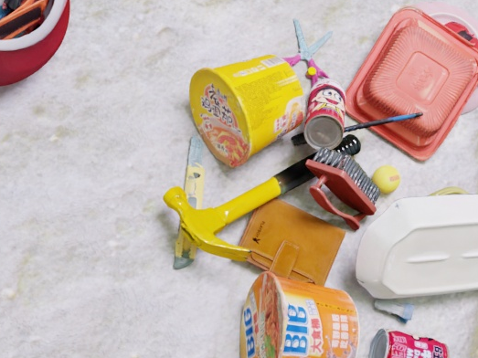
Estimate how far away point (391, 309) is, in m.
1.16
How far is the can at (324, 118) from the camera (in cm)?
116.1
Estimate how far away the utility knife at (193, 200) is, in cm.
113.5
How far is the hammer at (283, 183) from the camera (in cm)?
113.7
